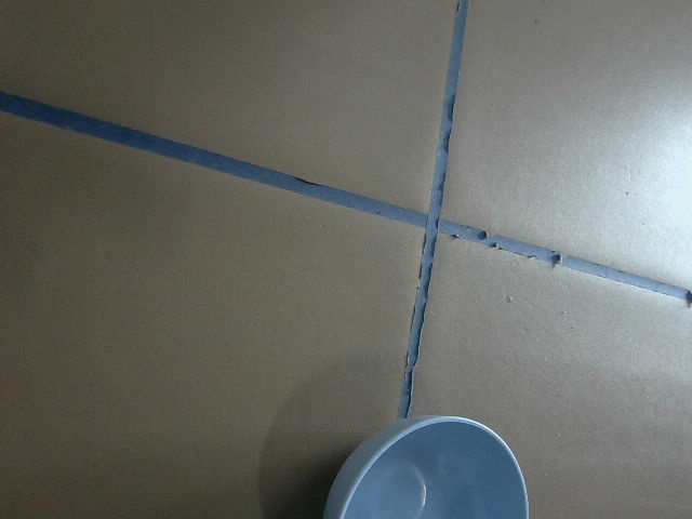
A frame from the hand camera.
**How far does the camera sit from the spot at pixel (x=25, y=283), in cm? A rough figure will do. Answer in JSON.**
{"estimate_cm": 25}

**Find which of the spot at pixel (x=355, y=102) and the spot at pixel (x=536, y=222) lies farther from the camera. Answer in JSON.**
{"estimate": "spot at pixel (x=536, y=222)"}

**The spot at pixel (x=74, y=498) closer than the spot at pixel (x=673, y=264)? Answer in JSON.**
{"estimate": true}

**closest to cam between the spot at pixel (x=523, y=287) and the spot at pixel (x=30, y=327)? Answer in JSON.**
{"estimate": "spot at pixel (x=30, y=327)"}

**In three-dimensional space, how far apart are the spot at pixel (x=523, y=287) and the spot at pixel (x=30, y=327), in cm? A rough figure will do. Answer in JSON.**
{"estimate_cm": 33}

**What's the straight distance from the spot at pixel (x=74, y=498) over to the spot at pixel (x=673, y=264), in cm? A rough figure will do. Answer in JSON.**
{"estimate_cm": 51}

**Estimate the true distance between the spot at pixel (x=355, y=102) and the spot at pixel (x=25, y=283). (Unit: cm) A rough figure will do. Answer in JSON.**
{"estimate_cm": 22}

